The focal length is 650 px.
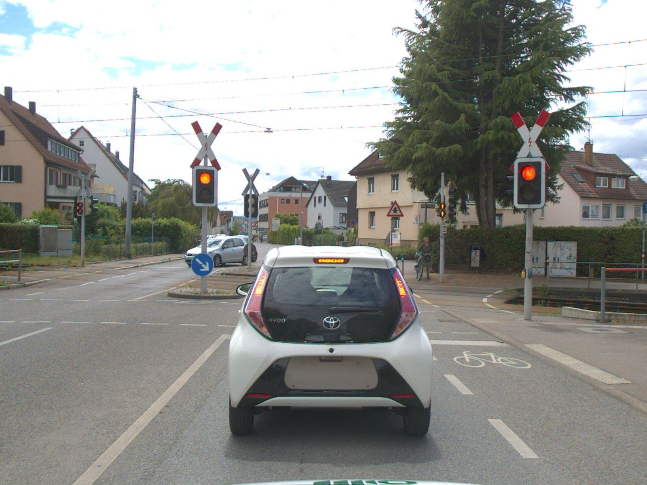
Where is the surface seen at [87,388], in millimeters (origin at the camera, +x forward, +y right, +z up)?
(6774, -2435, -1435)

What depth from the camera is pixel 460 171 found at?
2942 cm

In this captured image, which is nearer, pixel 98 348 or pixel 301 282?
pixel 301 282

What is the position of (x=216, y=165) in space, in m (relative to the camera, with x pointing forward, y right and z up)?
(17.29, -2.82, 1.94)

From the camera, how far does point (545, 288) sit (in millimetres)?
22959

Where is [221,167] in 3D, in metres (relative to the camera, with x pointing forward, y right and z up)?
(17.41, -2.71, 1.89)

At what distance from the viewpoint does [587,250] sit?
26.1 metres

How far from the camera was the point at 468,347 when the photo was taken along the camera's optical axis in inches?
388

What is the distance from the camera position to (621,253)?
25.6 metres

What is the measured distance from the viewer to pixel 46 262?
104 feet

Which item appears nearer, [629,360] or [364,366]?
[364,366]

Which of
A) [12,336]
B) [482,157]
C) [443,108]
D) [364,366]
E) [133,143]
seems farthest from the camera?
[133,143]

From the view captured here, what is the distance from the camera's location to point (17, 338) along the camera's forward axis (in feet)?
32.8

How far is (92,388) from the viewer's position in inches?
265

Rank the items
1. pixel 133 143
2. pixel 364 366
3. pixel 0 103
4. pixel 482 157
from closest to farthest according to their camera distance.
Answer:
pixel 364 366 → pixel 482 157 → pixel 133 143 → pixel 0 103

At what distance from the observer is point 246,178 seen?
29653 millimetres

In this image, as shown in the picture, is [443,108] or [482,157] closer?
[443,108]

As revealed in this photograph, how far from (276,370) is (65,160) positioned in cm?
6103

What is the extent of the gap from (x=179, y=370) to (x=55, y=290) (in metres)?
12.6

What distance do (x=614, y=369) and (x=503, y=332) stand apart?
3514mm

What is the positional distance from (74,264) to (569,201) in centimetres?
4390

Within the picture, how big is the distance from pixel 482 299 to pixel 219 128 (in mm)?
9061

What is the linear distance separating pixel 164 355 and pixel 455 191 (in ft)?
77.4
